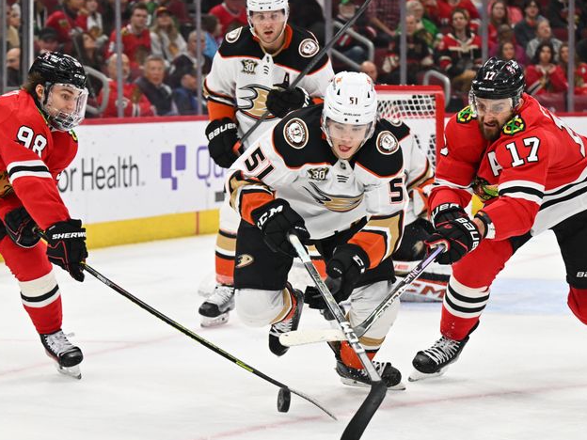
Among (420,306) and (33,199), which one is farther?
(420,306)

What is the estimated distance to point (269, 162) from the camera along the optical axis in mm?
6746

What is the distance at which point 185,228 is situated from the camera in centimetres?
1468

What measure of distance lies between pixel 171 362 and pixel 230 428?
68.4 inches

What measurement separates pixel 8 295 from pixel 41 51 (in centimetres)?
299

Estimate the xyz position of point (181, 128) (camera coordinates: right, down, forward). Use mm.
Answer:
(-676, -552, 14324)

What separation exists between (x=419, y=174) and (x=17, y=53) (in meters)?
4.97

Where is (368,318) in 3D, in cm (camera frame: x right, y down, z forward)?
(20, 27, 643)

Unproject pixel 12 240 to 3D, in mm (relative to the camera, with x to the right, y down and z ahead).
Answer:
(-830, 60, 7033)

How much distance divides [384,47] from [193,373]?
948cm

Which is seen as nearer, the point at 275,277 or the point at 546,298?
the point at 275,277

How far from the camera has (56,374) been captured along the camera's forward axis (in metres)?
7.31

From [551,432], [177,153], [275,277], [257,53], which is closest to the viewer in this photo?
[551,432]

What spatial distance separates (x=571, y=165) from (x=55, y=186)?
1.65 meters

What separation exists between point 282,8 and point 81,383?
2380 mm

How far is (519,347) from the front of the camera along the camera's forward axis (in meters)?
8.28

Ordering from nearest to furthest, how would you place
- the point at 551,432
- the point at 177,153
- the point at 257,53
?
the point at 551,432 → the point at 257,53 → the point at 177,153

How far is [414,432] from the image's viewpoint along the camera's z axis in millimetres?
5943

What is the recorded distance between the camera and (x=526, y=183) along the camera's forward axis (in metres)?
6.65

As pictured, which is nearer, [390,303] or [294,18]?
[390,303]

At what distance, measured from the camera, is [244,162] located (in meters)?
6.90

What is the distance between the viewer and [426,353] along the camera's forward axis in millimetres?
7179

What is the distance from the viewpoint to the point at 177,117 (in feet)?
47.0
